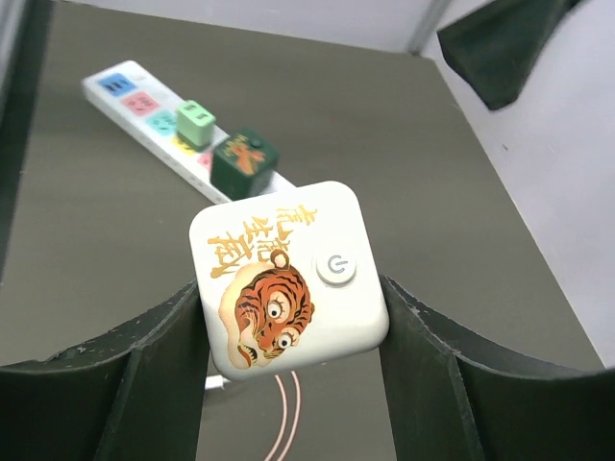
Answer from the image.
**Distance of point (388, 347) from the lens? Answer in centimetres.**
~12.5 cm

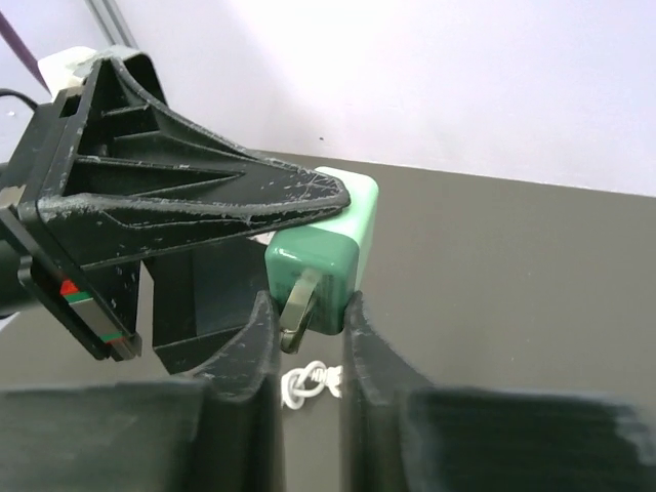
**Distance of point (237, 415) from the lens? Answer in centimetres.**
~4.1 cm

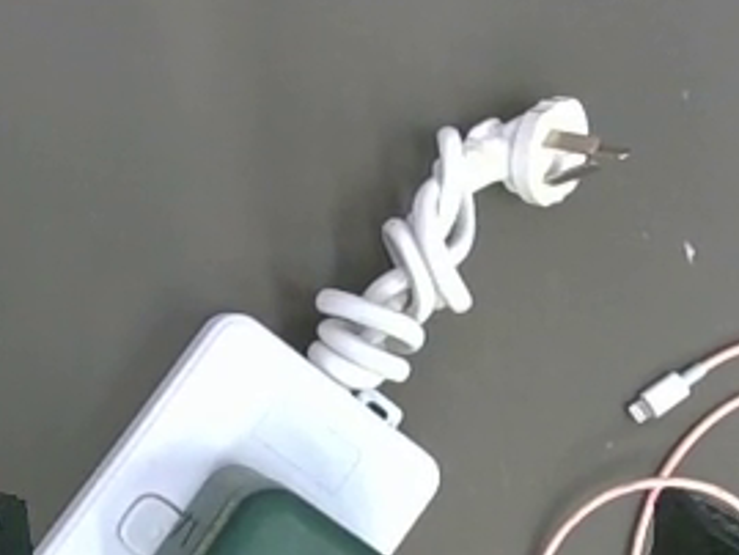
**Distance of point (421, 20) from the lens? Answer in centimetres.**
~34.1 cm

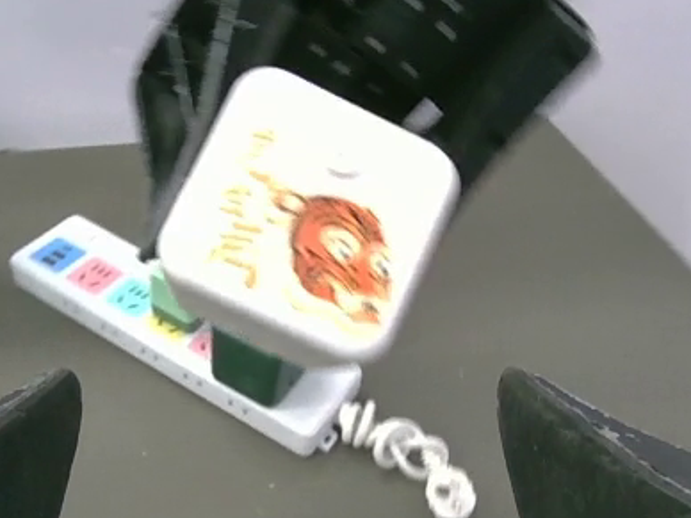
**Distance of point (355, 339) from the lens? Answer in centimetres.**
~15.6 cm

